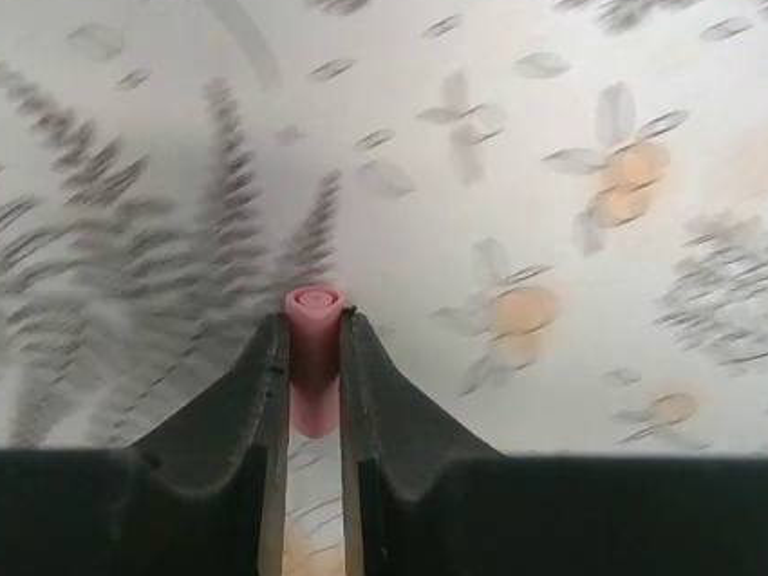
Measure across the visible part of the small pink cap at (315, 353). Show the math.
Actual span ≈ 3.4 cm
Endpoints: (315, 286), (315, 437)
Apparent span = 437 - 286 = 151 px
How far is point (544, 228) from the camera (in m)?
0.142
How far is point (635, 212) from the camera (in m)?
0.139
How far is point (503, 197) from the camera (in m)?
0.139
